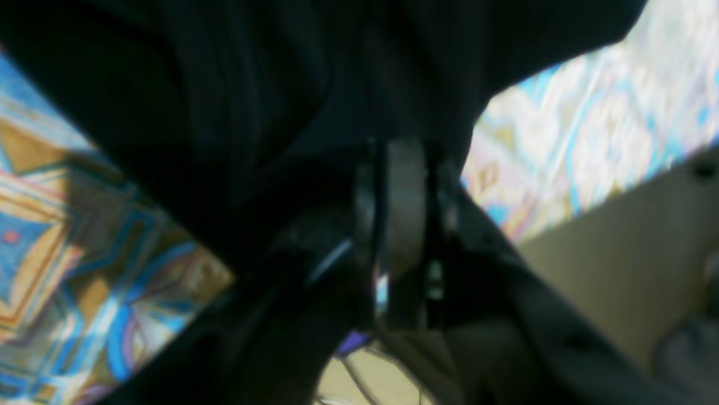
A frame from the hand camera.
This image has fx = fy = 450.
<question>How far away does point (x=380, y=23) sit from the point where this was shot in inches? Answer in a sentence.</question>
<answer>The distance between the lens and point (x=380, y=23) is 7.0 inches.</answer>
<question>Given point (x=382, y=54) and point (x=128, y=65), return the one farther from the camera. Answer in a sentence.</question>
<answer>Of point (x=382, y=54) and point (x=128, y=65), the more remote from the camera is point (x=382, y=54).</answer>
<question>If you measured from the camera, would point (x=668, y=81) or point (x=100, y=54) be closer? Answer in a sentence.</question>
<answer>Between point (x=668, y=81) and point (x=100, y=54), the one more in the foreground is point (x=100, y=54).</answer>
